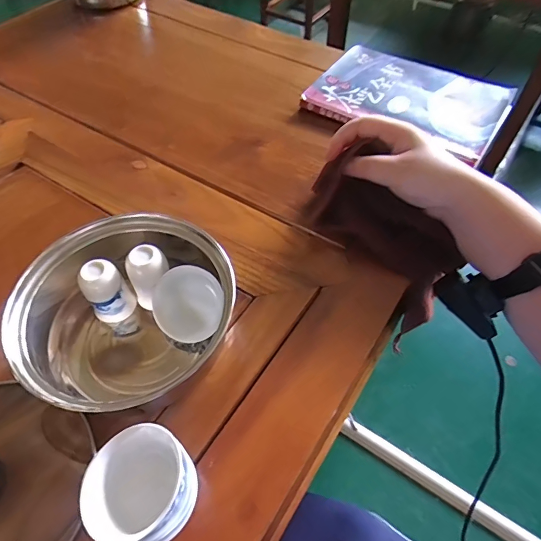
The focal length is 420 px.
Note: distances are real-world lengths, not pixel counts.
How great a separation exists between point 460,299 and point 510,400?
82.4 cm

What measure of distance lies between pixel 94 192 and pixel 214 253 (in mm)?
212

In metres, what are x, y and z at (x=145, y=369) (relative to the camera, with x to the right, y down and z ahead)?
(-0.104, 0.083, 0.349)

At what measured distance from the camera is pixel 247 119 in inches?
21.34

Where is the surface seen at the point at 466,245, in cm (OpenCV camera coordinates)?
(18.9, -2.4, 40.3)

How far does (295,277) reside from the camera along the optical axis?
40.2 centimetres

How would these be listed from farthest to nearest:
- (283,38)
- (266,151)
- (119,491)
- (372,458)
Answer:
1. (372,458)
2. (283,38)
3. (266,151)
4. (119,491)

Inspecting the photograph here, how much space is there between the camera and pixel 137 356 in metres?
0.354

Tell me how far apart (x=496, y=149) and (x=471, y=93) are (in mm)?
1225

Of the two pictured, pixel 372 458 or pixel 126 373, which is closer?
pixel 126 373

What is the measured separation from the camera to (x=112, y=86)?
1.938ft

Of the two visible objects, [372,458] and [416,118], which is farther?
[372,458]

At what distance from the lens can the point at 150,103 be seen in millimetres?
559

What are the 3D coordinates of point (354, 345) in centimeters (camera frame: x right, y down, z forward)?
(7.3, 6.5, 35.9)

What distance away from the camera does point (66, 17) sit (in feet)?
2.475

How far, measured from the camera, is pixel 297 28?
226.2cm

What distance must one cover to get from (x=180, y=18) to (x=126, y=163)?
36.5cm

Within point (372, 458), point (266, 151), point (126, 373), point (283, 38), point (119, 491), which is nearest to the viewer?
point (119, 491)

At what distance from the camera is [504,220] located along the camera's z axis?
1.231ft

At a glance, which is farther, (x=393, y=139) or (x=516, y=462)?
(x=516, y=462)

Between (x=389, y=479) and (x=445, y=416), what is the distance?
0.699 feet

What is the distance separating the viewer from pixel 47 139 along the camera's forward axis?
52.6 centimetres

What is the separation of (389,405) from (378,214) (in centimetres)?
84.7
